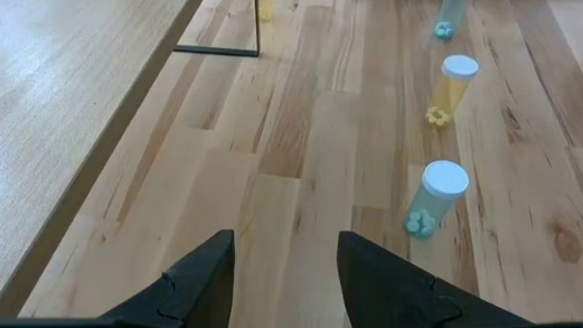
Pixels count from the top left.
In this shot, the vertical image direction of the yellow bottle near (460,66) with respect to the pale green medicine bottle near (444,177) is up.
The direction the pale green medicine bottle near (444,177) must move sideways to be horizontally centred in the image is left.
